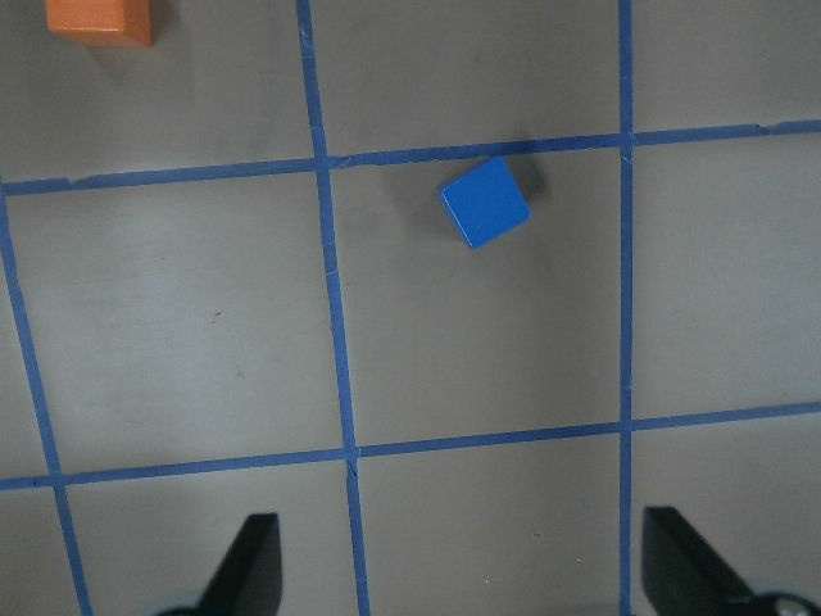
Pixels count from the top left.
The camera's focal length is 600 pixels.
<question>After going 5 in forward, am I still short of the blue block? True or false?</question>
<answer>True.</answer>
<question>need to line up on the blue block, how much each way</question>
<answer>Right 1.5 in, then up 4.0 in.</answer>
